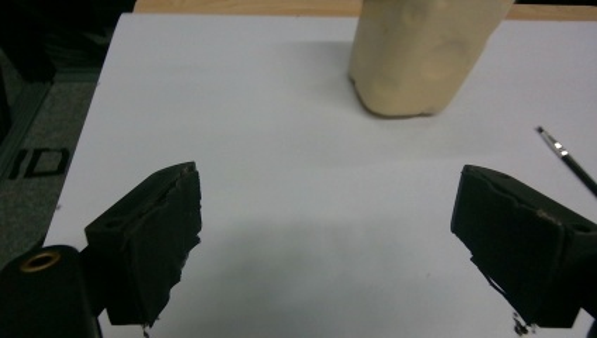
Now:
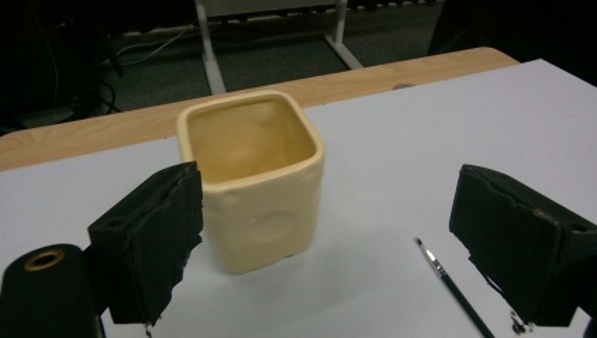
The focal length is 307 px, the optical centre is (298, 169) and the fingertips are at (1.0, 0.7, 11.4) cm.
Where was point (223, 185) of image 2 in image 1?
out of view
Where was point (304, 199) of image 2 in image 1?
[484, 33]
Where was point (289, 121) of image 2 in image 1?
out of view
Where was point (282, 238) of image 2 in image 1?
[439, 81]
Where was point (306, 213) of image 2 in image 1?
[471, 57]
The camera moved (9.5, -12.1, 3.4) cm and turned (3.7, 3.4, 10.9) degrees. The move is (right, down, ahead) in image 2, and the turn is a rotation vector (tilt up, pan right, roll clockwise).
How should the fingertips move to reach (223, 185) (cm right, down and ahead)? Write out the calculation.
Match in image 1: out of view, so can't triangulate
Estimated depth ≈ 16.3 cm
Right of the camera = (x − centre x) × depth ÷ focal length = (223 − 298) × 16.3 ÷ 307 = -4.0 cm
Down from the camera = (y − centre y) × depth ÷ focal length = (185 − 169) × 16.3 ÷ 307 = 0.8 cm
Offset = (right, down, depth) − fingertips = (-4.0, 0.8, 16.3) − (1.0, 0.7, 11.4) = (-5.0, 0.1, 4.9) cm
Is that point where the fingertips would close? no
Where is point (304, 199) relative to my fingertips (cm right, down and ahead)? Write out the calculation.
Match in image 1: (484, 33)
Lens distortion: small
Corrected for the turn = (484, 33) rotated by (-3.7, -3.4, -10.9) degrees = (430, 31)
Shift in y = 31 − 199 = -168 px
Pixels from centre = 31 − 169 = -138 px
Depth = (focal length × move down − pixels from centre × move ahead) ÷ shift = (307 × (-12.1) − (-138) × 3.4) ÷ (-168) = (-3714.7 − (-469.2)) ÷ (-168) = -3245.5 ÷ (-168) = 19.3 cm
Right of the camera = (x − centre x) × depth ÷ focal length = (304 − 298) × 19.3 ÷ 307 = 0.4 cm
Down from the camera = (y − centre y) × depth ÷ focal length = (199 − 169) × 19.3 ÷ 307 = 1.9 cm
Offset = (right, down, depth) − fingertips = (0.4, 1.9, 19.3) − (1.0, 0.7, 11.4) = (-0.6, 1.2, 7.9) cm
Is that point where the fingertips would close? no
